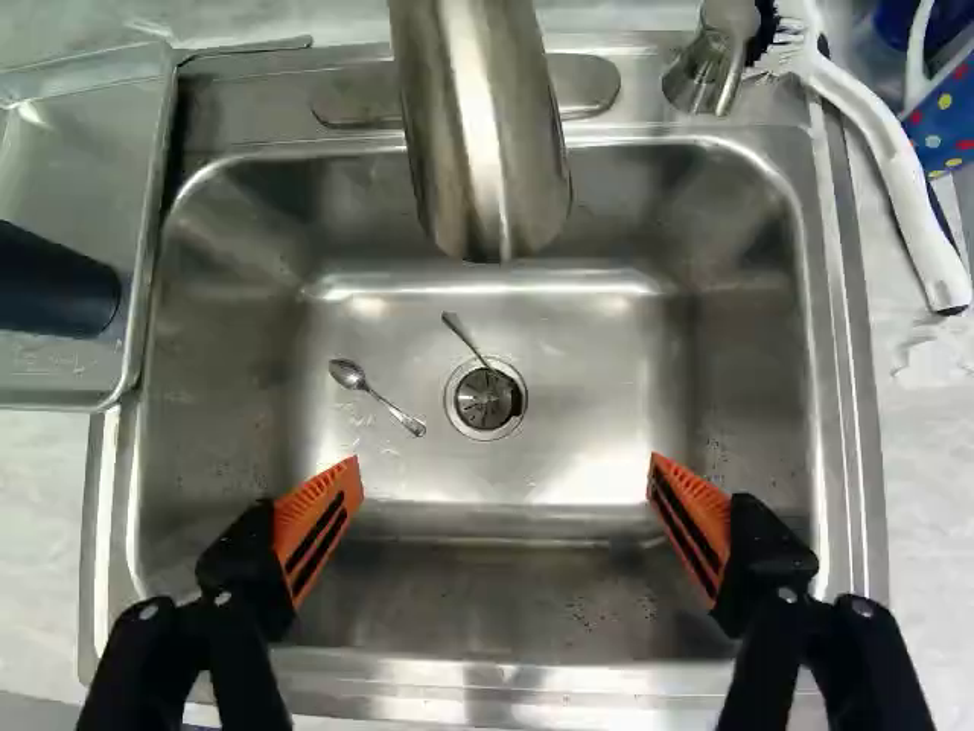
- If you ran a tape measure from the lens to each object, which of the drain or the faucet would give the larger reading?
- the drain
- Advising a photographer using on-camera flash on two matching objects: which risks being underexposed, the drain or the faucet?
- the drain
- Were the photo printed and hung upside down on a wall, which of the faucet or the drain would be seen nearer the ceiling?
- the drain
